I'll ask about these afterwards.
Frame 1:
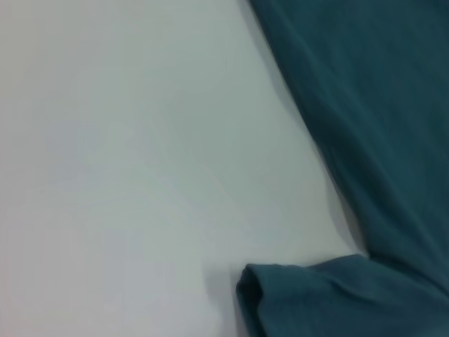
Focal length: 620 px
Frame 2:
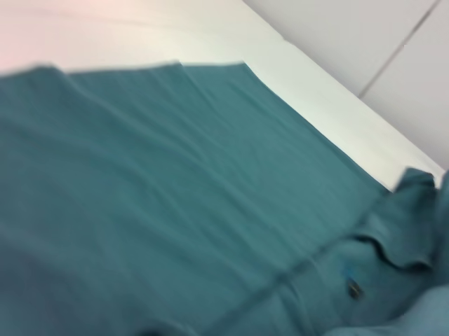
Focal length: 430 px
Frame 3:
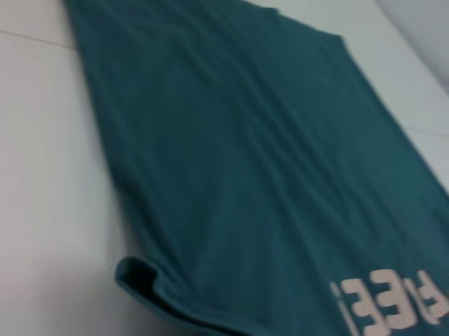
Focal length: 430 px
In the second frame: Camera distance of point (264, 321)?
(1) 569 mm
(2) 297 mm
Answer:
2
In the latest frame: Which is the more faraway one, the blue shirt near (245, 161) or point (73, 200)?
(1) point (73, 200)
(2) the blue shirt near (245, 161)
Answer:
2
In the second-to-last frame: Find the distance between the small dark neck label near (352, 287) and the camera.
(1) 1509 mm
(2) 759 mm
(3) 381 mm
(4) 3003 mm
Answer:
3
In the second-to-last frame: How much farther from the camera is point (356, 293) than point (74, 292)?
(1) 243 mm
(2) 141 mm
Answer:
2
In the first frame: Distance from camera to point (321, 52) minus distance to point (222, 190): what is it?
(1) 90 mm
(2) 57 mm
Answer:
1
